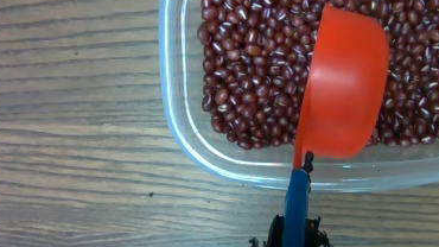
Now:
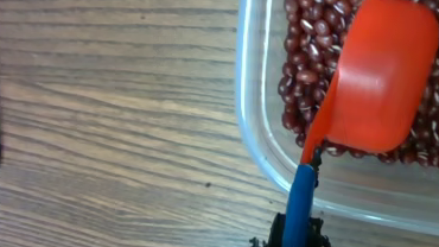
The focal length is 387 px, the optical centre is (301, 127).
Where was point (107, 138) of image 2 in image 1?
[50, 165]
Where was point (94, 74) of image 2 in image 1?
[33, 108]
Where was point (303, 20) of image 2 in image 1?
[213, 44]
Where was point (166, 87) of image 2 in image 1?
[103, 112]
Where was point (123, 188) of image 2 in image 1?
[70, 210]
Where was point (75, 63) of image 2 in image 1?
[13, 100]
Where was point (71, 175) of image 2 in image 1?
[16, 206]
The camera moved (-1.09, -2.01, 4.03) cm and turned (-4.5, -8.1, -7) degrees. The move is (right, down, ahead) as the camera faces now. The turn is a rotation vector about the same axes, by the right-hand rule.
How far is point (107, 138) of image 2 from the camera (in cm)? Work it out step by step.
Match in image 1: (50, 165)
Lens distortion: small
Without the rotation = (50, 165) rotated by (4.5, 8.1, 7) degrees = (121, 108)
Parallax in y = 108 − 138 = -30 px
Pixels from centre = 108 − 127 = -19 px
Depth = (focal length × move down − pixels from centre × move ahead) ÷ parallax = (387 × (-2.01) − (-19) × 4.03) ÷ (-30) = (-777.87 − (-76.57)) ÷ (-30) = -701.3 ÷ (-30) = 23.4 cm
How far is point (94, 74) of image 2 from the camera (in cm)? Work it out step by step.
Match in image 1: (33, 108)
Lens distortion: small
Without the rotation = (33, 108) rotated by (4.5, 8.1, 7) degrees = (111, 53)
Parallax in y = 53 − 74 = -21 px
Pixels from centre = 53 − 127 = -74 px
Depth = (focal length × move down − pixels from centre × move ahead) ÷ parallax = (387 × (-2.01) − (-74) × 4.03) ÷ (-21) = (-777.87 − (-298.22)) ÷ (-21) = -479.65 ÷ (-21) = 22.8 cm
